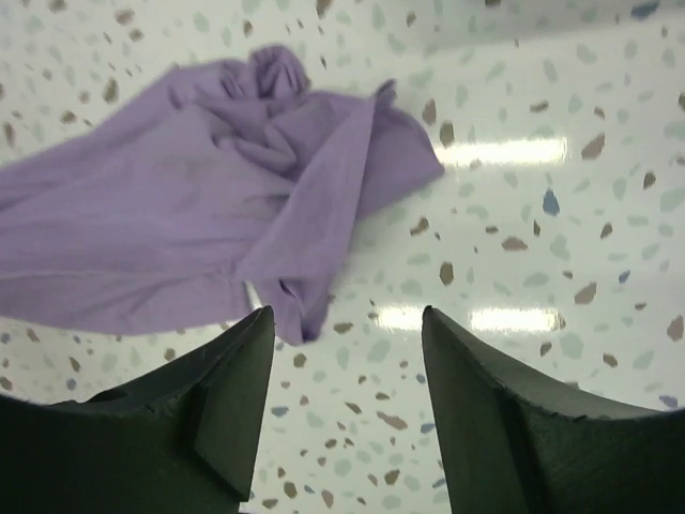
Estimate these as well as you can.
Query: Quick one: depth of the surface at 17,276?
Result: Approximately 42.8 centimetres.
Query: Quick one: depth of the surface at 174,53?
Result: Approximately 39.3 centimetres.
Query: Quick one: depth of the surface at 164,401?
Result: Approximately 6.6 centimetres.
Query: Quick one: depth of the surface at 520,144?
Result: Approximately 34.5 centimetres.
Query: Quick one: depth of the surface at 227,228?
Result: Approximately 35.6 centimetres.
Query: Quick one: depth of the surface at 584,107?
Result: Approximately 33.1 centimetres.
